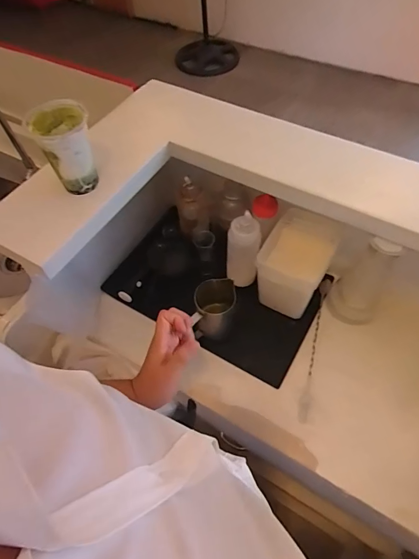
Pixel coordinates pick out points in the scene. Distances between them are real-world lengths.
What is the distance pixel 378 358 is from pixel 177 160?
0.56 meters

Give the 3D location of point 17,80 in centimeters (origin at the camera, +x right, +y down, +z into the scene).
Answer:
(-50.2, -52.0, 96.6)

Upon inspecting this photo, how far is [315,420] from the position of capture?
0.68 m

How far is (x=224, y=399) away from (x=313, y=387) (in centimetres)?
17.2

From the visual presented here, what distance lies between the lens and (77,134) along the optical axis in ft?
1.73

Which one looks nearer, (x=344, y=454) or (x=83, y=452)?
(x=83, y=452)

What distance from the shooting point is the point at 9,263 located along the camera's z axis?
1075mm

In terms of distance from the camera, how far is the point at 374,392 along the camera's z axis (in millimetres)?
709

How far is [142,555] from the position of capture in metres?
0.21

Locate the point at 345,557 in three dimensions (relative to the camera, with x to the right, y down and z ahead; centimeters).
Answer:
(39.3, 80.2, 106.6)

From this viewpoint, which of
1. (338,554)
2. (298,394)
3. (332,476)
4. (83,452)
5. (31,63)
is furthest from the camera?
(338,554)

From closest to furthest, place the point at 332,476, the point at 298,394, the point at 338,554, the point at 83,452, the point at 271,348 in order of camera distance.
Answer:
the point at 83,452 < the point at 332,476 < the point at 298,394 < the point at 271,348 < the point at 338,554

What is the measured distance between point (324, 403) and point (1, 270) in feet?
3.12

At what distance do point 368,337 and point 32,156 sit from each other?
0.91m

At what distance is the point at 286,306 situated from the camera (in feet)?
2.47

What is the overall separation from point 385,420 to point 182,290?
0.47 meters

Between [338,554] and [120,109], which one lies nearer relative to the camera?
[120,109]

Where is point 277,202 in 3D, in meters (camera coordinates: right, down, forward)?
(0.136, -0.153, 0.738)

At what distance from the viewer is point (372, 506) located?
1.991 feet

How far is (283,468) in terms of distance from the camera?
26.54 inches

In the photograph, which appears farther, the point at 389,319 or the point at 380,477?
the point at 389,319

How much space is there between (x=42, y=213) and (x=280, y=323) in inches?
19.91

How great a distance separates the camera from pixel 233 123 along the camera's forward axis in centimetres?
73.8
